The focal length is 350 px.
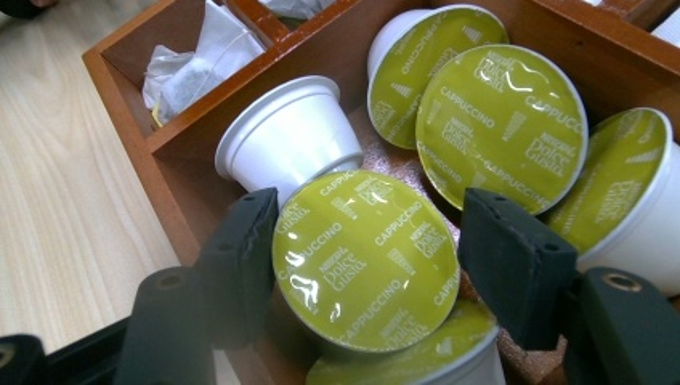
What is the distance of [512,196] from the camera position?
0.333 ft

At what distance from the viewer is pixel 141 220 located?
16.5 cm

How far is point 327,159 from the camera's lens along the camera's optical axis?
10.9cm

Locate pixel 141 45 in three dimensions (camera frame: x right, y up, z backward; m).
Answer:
(-0.083, 0.062, -0.146)

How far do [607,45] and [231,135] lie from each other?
0.357ft

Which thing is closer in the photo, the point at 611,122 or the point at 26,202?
the point at 611,122

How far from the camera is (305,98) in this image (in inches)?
4.37

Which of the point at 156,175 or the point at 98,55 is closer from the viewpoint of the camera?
the point at 156,175

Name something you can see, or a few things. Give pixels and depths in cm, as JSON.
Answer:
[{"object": "upturned white capsule", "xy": [286, 145], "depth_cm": 10.8}, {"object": "tea sachet", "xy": [196, 61], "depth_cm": 14.6}, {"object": "wooden box", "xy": [127, 121], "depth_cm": 12.0}]

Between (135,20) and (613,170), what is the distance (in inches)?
6.92

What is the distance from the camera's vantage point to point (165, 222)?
0.10 m

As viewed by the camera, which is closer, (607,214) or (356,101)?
(607,214)

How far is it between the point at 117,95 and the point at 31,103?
0.486ft

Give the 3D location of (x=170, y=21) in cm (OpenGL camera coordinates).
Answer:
(-7.1, 7.2, -14.6)

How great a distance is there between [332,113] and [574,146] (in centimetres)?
6.9

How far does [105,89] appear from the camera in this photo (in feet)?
0.42

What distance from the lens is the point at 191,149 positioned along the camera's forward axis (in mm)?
119

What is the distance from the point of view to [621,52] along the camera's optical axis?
9.1 cm
